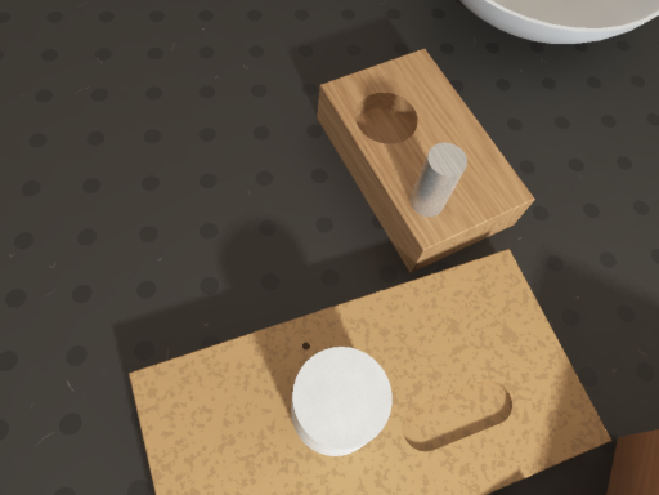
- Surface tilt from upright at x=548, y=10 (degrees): 90
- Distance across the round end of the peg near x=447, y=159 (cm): 2.0
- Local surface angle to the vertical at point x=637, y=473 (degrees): 0
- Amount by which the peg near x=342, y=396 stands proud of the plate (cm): 3.9
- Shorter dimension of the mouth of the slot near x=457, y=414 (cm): 2.3
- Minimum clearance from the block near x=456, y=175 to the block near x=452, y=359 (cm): 1.1
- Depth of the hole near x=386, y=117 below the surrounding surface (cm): 1.5
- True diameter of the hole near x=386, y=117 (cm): 3.9
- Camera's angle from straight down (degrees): 25
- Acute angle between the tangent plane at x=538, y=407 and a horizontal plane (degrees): 0
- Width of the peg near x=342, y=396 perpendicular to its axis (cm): 4.3
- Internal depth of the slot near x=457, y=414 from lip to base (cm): 0.4
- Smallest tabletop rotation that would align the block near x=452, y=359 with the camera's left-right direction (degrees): 20
